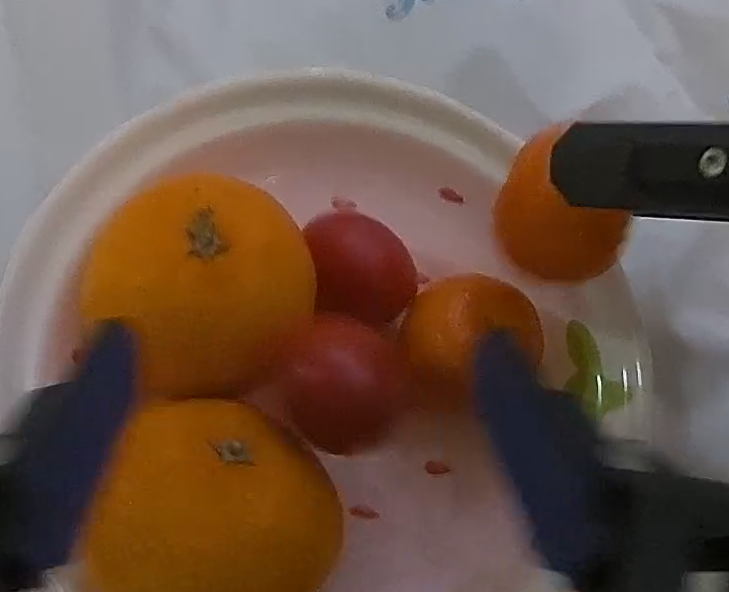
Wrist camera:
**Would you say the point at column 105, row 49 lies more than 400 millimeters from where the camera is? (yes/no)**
No

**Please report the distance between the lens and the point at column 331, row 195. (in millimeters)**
201 millimeters

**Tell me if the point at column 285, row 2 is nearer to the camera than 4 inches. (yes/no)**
No

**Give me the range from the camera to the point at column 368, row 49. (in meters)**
0.213 meters

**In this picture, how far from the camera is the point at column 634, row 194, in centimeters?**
11.9 centimeters

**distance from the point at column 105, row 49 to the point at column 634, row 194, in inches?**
6.8 inches

